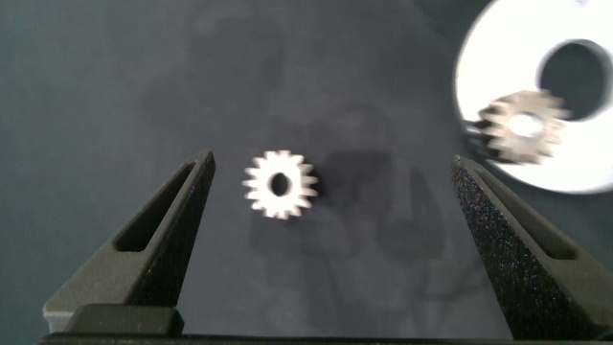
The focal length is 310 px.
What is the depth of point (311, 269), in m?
0.216
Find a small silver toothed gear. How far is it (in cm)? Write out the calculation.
Location: (280, 206)
Edges: (242, 182), (309, 186)
Apparent size = √((309 − 242)² + (186 − 182)²) = 67 px
Physical size ≈ 4.1 cm
Depth = focal length × physical size ÷ apparent size = 310 × 4.1 ÷ 67 = 19.0 cm
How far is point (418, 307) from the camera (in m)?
0.211
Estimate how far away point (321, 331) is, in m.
0.217
